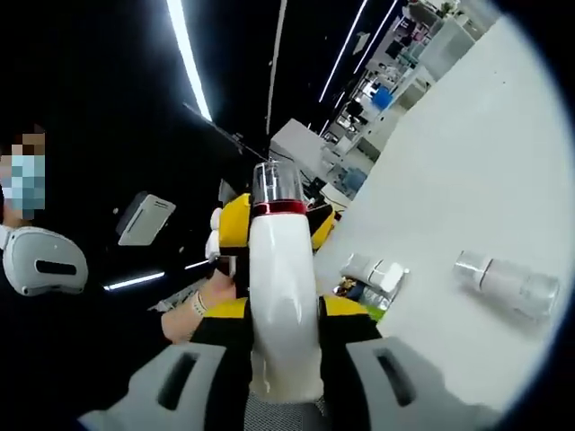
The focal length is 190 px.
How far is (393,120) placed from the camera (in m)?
2.086

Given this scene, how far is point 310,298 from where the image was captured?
0.093 metres

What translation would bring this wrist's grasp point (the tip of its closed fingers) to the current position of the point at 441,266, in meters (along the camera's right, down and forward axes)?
(0.170, 0.005, 0.032)

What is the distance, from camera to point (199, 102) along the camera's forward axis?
1.881 meters

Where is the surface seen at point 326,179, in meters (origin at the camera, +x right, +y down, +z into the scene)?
(0.924, -0.823, 4.233)

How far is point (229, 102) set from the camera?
268.3cm

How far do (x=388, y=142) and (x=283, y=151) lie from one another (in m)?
3.902

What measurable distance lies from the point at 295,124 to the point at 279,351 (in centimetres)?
516.0

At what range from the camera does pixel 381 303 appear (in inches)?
8.31

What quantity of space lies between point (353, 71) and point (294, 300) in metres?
6.694

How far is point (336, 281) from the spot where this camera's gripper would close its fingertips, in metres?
0.295

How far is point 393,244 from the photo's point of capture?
29.1 cm

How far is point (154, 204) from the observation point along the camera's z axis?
2260mm

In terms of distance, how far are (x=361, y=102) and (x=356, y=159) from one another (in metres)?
1.318

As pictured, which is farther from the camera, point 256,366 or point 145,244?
point 145,244

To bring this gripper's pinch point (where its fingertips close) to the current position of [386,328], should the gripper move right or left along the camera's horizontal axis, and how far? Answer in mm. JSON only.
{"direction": "right", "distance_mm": 108}

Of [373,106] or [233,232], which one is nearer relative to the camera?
[233,232]

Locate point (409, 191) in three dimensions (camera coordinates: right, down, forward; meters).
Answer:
(0.270, -0.051, 0.351)

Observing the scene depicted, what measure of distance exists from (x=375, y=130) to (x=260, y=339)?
10.077ft

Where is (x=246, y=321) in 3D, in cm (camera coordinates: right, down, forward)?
(-2.0, 5.2, 8.2)

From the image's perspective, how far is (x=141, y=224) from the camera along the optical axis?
2.152 metres

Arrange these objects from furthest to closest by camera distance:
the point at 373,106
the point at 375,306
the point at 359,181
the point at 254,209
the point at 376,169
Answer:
1. the point at 359,181
2. the point at 373,106
3. the point at 376,169
4. the point at 375,306
5. the point at 254,209

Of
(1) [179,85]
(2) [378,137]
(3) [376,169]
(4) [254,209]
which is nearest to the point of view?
(4) [254,209]

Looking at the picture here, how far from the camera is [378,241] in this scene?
347mm

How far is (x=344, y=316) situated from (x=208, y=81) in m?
2.852

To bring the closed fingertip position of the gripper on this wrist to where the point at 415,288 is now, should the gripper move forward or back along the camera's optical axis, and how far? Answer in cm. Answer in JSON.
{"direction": "forward", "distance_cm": 5.0}

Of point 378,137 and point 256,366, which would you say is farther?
point 378,137
